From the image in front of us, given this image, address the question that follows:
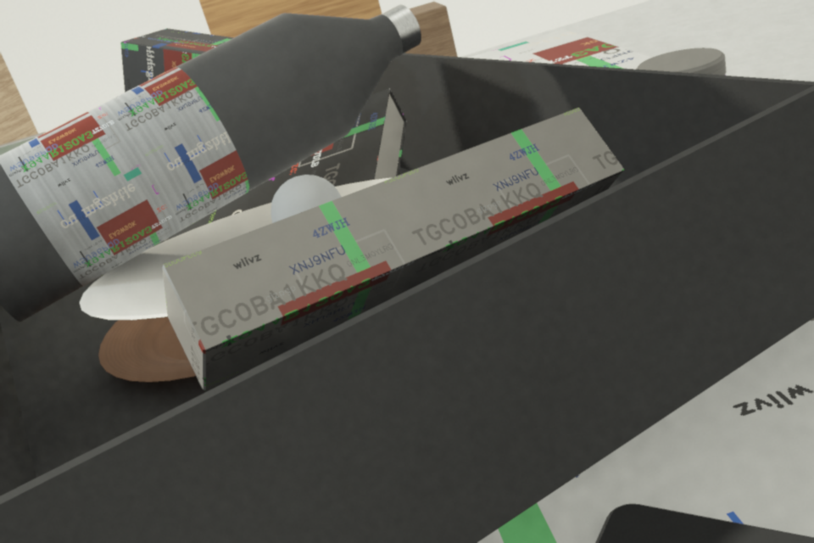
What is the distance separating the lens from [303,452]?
0.284 metres

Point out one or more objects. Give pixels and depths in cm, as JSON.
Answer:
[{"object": "box", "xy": [375, 244], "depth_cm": 31.9}]

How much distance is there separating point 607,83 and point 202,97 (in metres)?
0.245

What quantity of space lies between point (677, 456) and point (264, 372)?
0.636 feet

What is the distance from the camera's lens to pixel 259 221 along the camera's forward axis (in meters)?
0.546

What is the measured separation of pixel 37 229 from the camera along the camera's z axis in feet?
1.433

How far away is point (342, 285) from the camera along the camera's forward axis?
30.8 cm

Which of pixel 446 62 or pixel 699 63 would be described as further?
pixel 446 62

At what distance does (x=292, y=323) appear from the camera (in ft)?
1.015

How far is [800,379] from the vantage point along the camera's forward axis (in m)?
0.379

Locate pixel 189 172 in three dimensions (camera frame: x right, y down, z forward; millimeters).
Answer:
(-126, -57, 467)

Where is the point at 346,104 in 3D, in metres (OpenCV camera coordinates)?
(-0.038, -0.105, 0.505)

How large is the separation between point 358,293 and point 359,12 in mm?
1991

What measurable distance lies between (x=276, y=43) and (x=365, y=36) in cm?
6.2

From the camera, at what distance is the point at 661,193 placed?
0.339m

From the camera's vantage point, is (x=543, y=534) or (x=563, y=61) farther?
(x=563, y=61)

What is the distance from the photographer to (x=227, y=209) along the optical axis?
24.03 inches

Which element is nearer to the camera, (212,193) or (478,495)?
(478,495)
